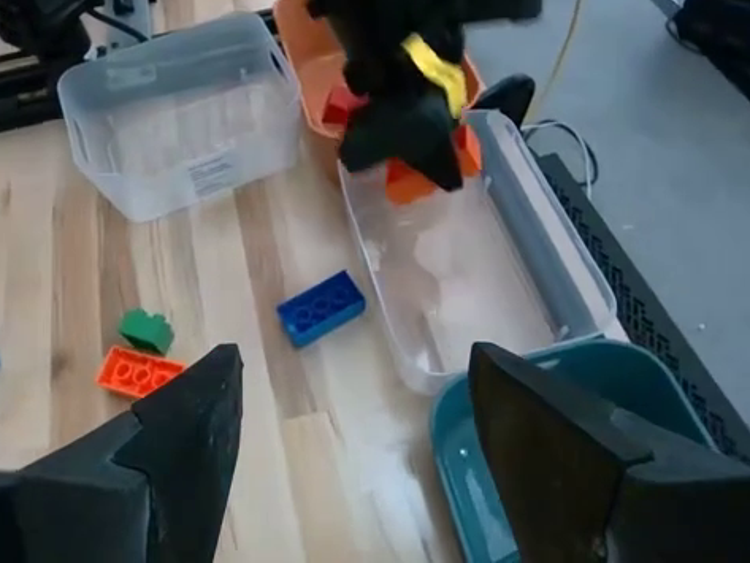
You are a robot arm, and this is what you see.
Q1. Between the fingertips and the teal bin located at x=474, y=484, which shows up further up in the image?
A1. the fingertips

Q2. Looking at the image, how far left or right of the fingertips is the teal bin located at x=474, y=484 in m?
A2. right: 0.107

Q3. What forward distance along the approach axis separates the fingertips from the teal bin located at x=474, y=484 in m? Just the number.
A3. 0.184

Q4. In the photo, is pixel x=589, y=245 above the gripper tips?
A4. yes

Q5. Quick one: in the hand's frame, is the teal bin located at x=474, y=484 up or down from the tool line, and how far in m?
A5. down: 0.198

